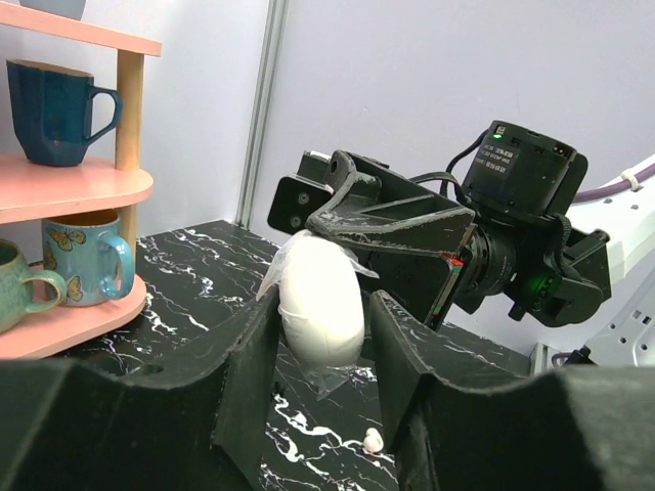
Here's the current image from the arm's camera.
the green mug at (16, 276) distance along gripper axis = 16.7 cm
the light blue mug at (85, 250) forward offset from the gripper tips along the gripper's axis = 22.5 cm
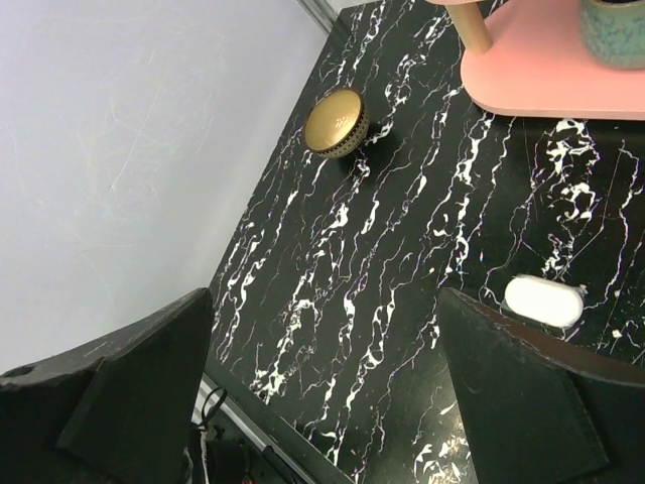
the light blue mug distance along gripper axis = 28.1 cm
